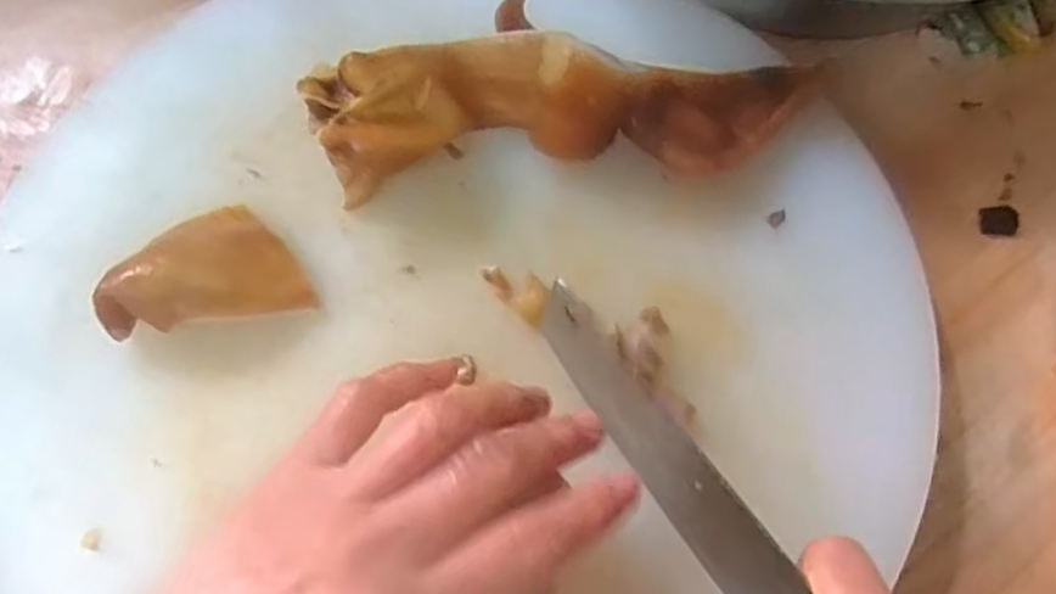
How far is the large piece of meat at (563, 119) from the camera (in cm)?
36.1
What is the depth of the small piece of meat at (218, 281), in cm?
33.3
